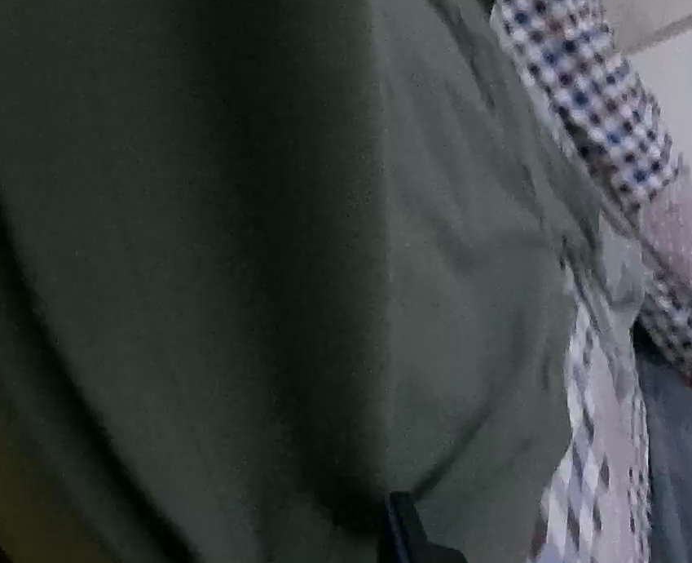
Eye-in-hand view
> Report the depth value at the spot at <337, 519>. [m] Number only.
0.105
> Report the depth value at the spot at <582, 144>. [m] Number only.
0.890
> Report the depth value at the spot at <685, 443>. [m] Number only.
0.770
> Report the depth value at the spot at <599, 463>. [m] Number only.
0.312
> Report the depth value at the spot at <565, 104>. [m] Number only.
0.877
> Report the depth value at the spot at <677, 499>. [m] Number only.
0.613
